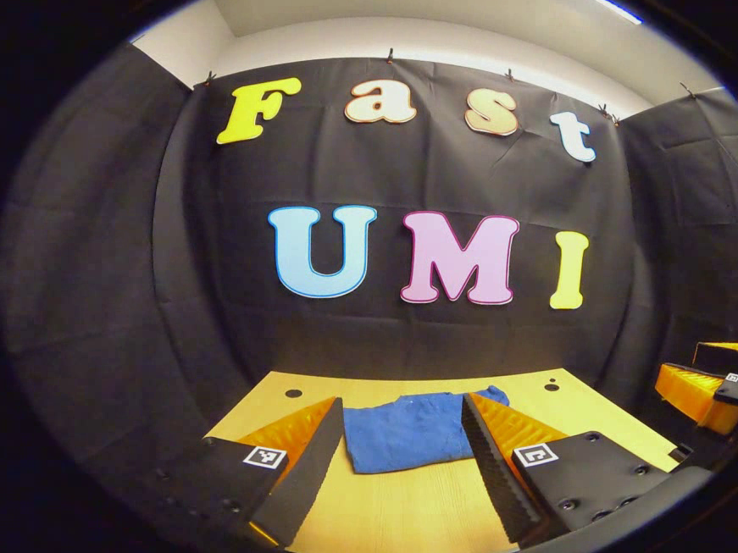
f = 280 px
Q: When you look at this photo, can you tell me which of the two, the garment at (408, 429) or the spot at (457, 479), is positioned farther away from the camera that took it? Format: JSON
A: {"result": "garment at (408, 429)"}
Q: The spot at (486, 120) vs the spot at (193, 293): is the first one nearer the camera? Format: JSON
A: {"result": true}
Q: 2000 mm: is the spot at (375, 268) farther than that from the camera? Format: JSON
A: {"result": false}
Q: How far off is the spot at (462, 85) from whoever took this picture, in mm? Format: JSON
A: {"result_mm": 726}
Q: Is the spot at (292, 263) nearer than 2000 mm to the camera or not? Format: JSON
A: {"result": true}
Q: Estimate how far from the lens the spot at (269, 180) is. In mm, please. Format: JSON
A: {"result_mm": 804}
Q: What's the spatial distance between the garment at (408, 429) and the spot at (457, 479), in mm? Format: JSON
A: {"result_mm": 209}
